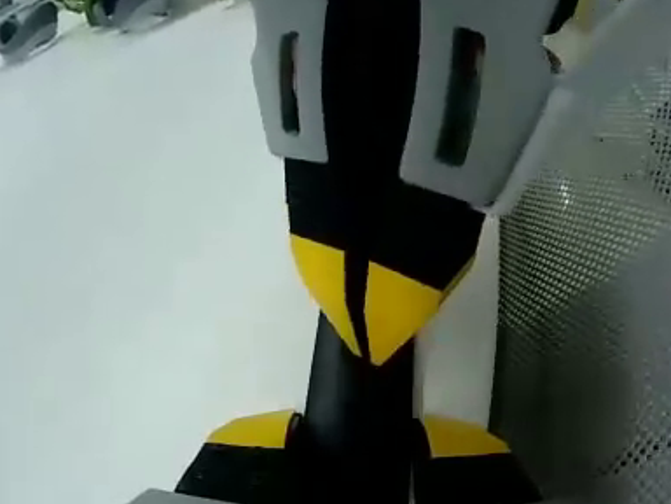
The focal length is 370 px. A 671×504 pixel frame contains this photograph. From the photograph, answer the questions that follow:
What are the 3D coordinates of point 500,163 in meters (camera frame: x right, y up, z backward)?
(0.032, 0.017, -0.066)

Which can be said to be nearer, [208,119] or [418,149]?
[418,149]

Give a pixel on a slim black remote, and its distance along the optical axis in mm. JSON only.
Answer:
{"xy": [359, 455], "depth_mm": 98}

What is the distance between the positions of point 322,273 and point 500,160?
64 millimetres

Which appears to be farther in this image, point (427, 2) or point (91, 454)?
point (91, 454)

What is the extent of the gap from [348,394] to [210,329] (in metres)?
0.064

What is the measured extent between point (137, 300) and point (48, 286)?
63 mm

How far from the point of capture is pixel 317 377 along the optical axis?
0.130 metres

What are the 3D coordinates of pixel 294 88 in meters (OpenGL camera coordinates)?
(-0.012, 0.043, -0.092)

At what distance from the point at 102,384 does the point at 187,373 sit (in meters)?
0.041

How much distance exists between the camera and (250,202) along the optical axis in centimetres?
19.2

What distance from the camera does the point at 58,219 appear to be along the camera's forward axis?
0.182 m

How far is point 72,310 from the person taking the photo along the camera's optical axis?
146 mm

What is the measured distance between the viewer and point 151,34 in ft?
1.274

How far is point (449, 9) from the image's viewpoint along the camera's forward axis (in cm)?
5.6

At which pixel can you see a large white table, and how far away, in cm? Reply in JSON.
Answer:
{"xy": [44, 272], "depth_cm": 15.8}

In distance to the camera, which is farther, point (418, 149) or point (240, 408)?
point (240, 408)

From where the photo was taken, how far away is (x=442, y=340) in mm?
145

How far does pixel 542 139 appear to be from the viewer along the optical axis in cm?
6.3
